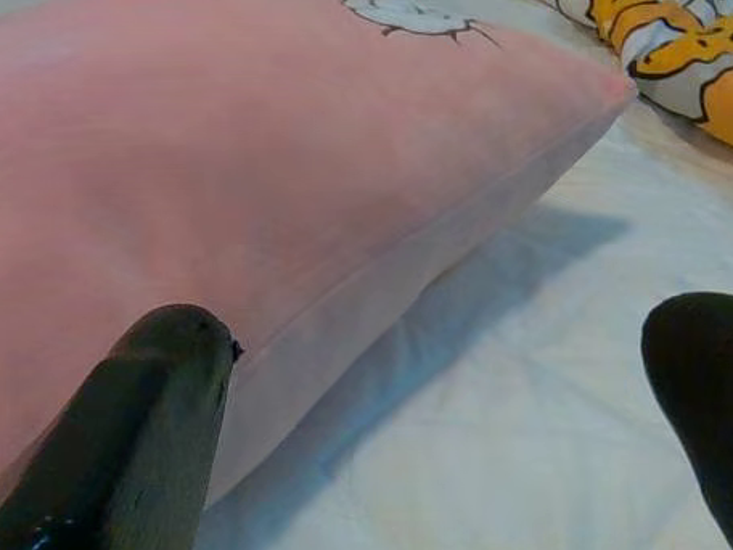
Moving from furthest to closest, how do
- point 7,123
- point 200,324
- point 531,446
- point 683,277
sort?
point 683,277 → point 531,446 → point 7,123 → point 200,324

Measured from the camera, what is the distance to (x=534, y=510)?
235 mm

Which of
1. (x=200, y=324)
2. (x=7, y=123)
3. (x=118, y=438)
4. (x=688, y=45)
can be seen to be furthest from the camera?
(x=688, y=45)

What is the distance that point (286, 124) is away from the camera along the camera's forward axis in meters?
0.22

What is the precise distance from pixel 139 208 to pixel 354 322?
7.7 cm

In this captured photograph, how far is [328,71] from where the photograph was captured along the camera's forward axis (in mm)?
244

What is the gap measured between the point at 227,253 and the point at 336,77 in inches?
3.37

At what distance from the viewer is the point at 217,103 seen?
21.6 centimetres

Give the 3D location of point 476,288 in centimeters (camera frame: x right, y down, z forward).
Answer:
(5.7, 0.7, 33.6)

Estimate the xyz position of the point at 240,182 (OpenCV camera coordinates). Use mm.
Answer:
(-39, -28, 206)

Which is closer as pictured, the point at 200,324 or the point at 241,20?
the point at 200,324

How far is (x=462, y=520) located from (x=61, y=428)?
0.625 ft

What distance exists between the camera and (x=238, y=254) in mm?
198

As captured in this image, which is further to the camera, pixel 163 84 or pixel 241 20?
pixel 241 20

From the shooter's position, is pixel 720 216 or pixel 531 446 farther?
pixel 720 216

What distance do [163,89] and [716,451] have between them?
191 millimetres

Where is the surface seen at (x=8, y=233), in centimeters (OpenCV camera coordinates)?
(-9.4, -1.1, 17.6)

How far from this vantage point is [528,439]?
25.9 cm

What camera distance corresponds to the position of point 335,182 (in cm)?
22.0

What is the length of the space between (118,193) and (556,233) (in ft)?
0.85

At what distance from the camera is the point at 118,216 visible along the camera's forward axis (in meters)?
0.19

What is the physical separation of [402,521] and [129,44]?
0.19 metres

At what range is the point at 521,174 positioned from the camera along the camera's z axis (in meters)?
0.27
